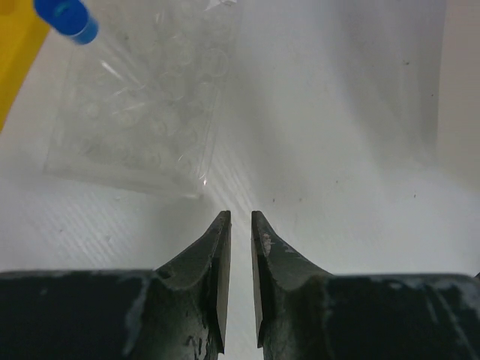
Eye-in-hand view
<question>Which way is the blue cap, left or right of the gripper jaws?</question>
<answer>Left</answer>
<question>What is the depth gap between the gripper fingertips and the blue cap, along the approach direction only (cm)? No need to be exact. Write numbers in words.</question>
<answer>Two centimetres</answer>
